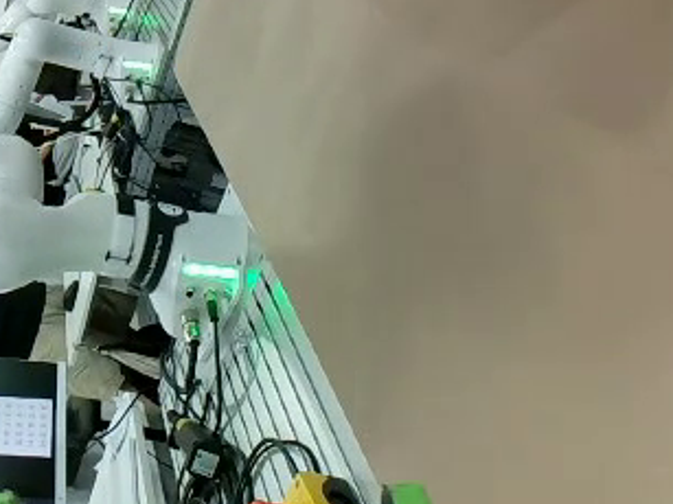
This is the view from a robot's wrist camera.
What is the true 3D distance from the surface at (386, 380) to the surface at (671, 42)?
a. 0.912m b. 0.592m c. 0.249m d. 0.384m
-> c
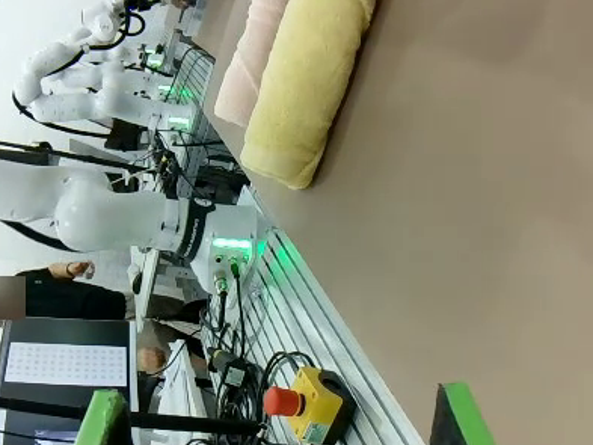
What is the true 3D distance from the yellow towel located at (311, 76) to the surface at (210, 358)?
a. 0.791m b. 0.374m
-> a
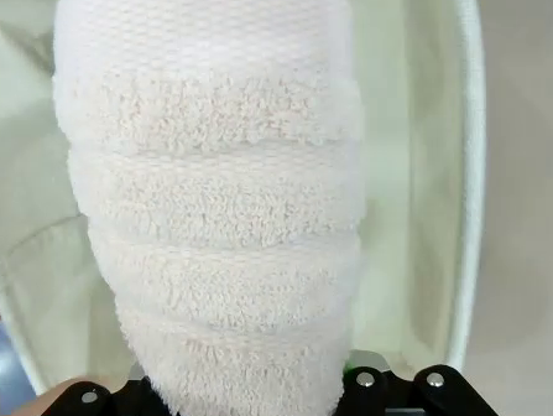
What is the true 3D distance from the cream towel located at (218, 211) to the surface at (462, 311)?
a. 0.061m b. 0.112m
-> b
